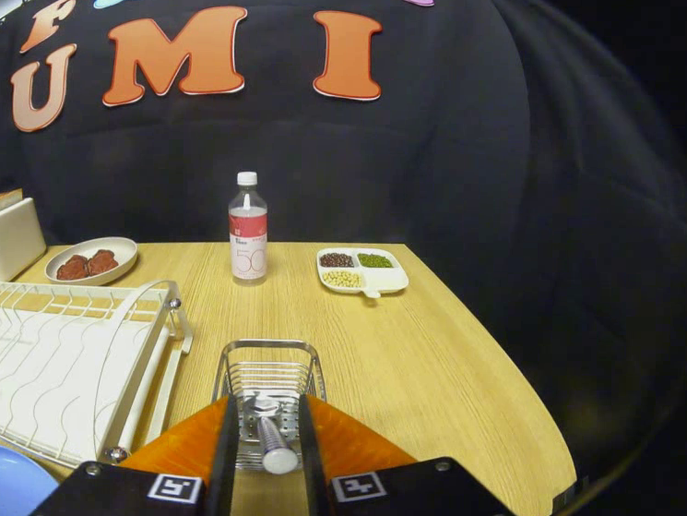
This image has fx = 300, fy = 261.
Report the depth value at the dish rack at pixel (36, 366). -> Roughly 18.6 cm from the viewpoint.
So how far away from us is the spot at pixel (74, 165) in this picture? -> About 49.8 cm from the camera.
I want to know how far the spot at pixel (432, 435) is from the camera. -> Somewhere near 22.8 cm.
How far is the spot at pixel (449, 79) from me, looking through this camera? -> Around 60.2 cm.
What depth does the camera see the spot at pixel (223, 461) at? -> It's 7.4 cm away.
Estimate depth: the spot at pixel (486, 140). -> 66.8 cm or so.
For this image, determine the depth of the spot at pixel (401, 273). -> Estimated at 53.7 cm.
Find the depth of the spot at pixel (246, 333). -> Its depth is about 34.9 cm.
